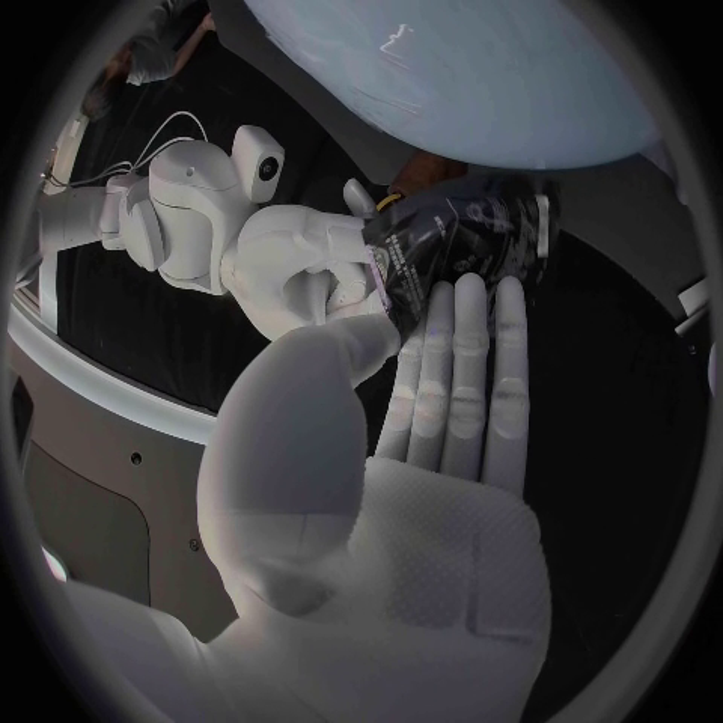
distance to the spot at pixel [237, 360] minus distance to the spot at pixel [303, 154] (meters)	0.394
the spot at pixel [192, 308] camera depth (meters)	0.861
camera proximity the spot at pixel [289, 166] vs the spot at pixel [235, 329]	spot at pixel [289, 166]
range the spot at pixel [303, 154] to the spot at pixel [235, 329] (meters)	0.845
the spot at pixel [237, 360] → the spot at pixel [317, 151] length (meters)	1.071
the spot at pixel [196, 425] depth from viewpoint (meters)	1.118
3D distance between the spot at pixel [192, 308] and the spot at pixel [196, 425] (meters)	0.683
